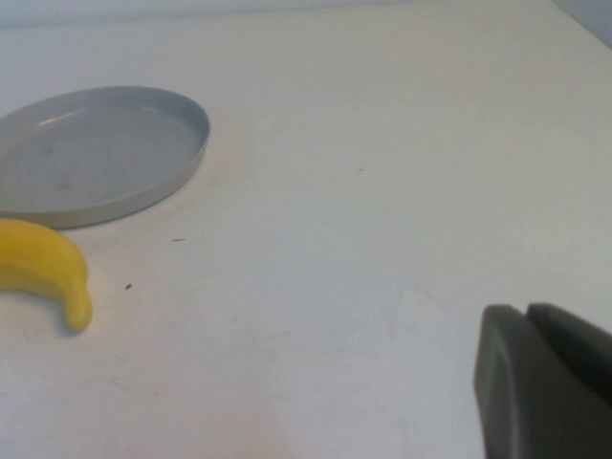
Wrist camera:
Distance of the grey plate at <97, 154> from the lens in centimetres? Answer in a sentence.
The camera sees the grey plate at <97, 154> at a depth of 47.0 cm.
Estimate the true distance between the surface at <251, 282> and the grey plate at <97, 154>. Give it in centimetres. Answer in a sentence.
Measured point to point, the surface at <251, 282> and the grey plate at <97, 154> are 20.5 cm apart.
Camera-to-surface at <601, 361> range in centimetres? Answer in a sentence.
Seen from the camera, the surface at <601, 361> lies at a depth of 9.1 cm.
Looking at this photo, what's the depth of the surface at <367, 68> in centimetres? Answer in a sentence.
As far as I can tell, the surface at <367, 68> is 60.7 cm from the camera.
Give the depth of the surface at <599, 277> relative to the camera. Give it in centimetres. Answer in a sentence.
Along the camera's viewing axis, the surface at <599, 277> is 34.2 cm out.
